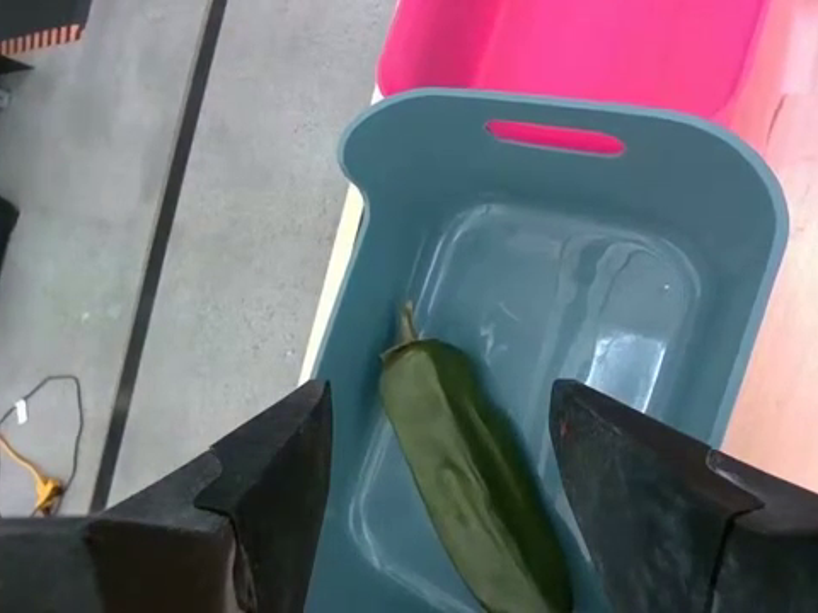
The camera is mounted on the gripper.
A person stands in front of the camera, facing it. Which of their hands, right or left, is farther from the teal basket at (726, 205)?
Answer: right
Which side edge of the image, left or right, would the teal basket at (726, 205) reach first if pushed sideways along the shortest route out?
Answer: right
